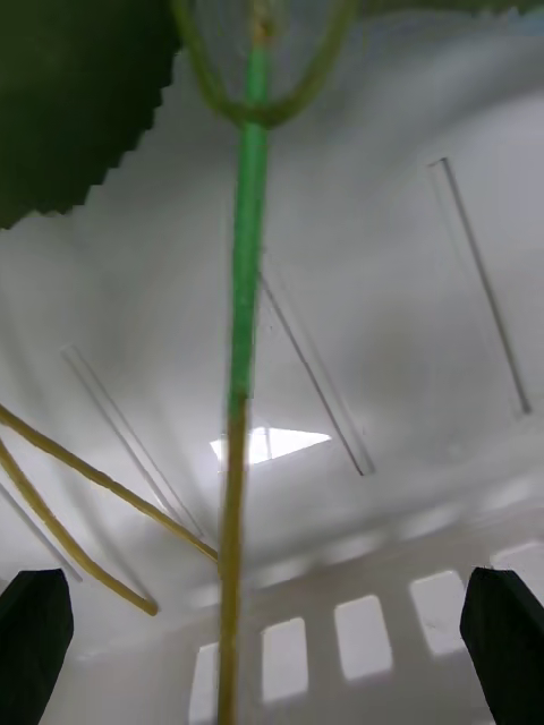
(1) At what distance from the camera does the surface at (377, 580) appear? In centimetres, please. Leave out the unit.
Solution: 13.9
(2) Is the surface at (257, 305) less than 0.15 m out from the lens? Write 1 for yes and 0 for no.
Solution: 1
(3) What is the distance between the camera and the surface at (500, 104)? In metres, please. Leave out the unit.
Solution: 0.100
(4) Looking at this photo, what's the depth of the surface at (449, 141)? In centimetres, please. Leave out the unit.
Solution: 10.3
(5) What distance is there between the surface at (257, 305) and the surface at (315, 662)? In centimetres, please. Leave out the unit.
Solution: 10.5
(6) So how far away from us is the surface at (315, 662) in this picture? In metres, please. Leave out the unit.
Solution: 0.129
